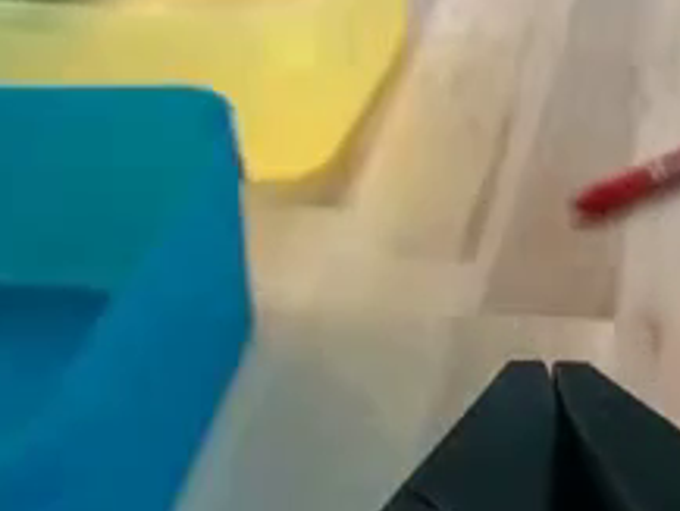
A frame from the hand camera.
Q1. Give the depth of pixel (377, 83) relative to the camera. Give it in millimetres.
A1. 389 millimetres.

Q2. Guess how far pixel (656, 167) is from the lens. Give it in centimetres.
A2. 31.5 centimetres.

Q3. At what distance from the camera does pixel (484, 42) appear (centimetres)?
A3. 40.6 centimetres.

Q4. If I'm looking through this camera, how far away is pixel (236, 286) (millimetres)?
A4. 278 millimetres.

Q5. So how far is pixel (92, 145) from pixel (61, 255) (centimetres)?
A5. 4.4 centimetres.

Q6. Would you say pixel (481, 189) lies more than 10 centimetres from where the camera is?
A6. Yes.

